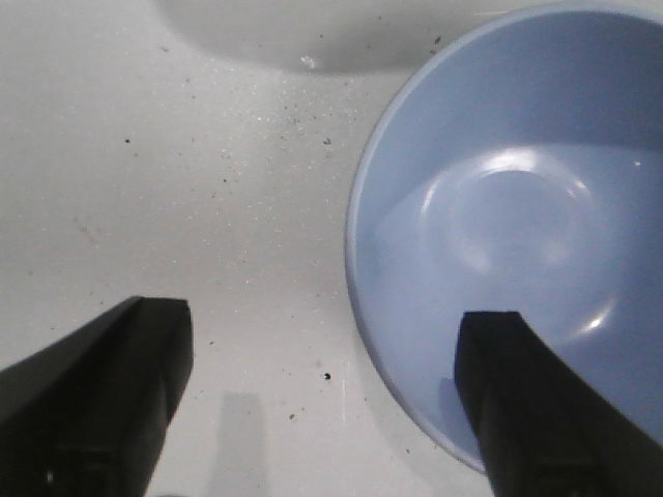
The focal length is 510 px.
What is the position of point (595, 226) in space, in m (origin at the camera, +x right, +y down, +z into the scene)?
(0.101, 0.000, 0.197)

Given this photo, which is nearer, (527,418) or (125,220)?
(527,418)

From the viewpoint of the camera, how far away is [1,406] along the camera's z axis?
2.69 inches

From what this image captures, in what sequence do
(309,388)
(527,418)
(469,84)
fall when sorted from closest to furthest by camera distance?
(527,418)
(469,84)
(309,388)

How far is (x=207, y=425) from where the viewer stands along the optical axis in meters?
0.19

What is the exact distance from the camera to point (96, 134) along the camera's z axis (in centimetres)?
19.2

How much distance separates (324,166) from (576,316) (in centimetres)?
11.2

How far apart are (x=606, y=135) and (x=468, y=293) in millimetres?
74

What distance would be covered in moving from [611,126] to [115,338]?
0.17 m

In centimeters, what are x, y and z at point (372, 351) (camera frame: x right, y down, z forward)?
(1.1, 3.3, 13.5)

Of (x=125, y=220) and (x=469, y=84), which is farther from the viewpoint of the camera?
(x=125, y=220)

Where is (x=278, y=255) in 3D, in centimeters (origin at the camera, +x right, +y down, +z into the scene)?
(-2.1, 1.1, 19.3)

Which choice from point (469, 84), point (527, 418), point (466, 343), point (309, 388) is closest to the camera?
point (527, 418)

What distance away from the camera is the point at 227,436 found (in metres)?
0.19

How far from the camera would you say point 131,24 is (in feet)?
0.64

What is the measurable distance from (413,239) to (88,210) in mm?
123

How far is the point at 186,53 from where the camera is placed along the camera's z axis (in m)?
0.20

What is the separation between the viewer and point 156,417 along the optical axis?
0.09m

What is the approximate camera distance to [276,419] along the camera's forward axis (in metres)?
0.19

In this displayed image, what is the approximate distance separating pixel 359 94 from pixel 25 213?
0.13m

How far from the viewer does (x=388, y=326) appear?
0.15m

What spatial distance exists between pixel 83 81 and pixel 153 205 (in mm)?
54
